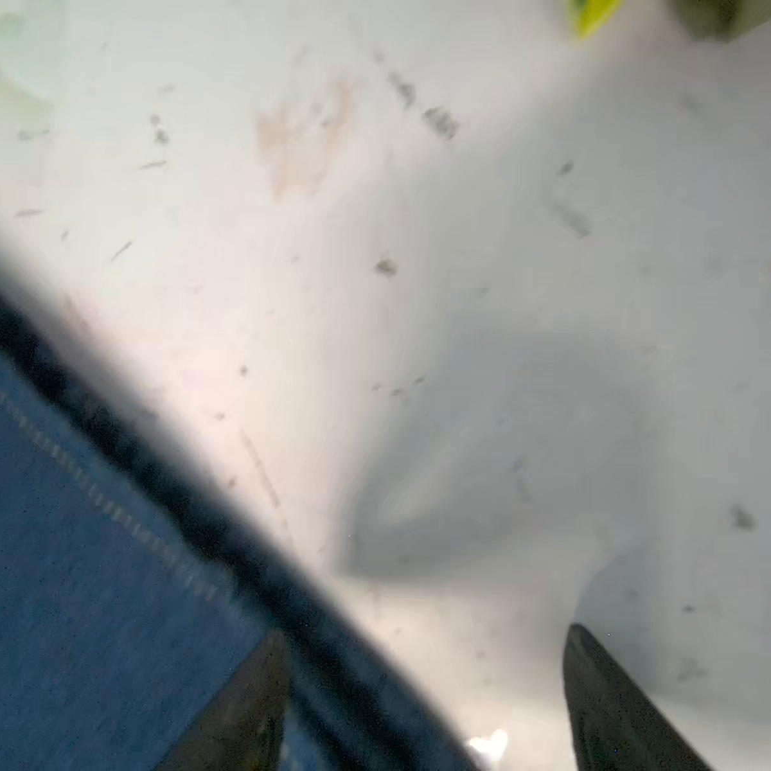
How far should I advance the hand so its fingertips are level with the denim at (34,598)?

27 mm

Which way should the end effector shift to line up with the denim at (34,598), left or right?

left

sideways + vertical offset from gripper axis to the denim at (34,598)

left 114 mm, then down 20 mm

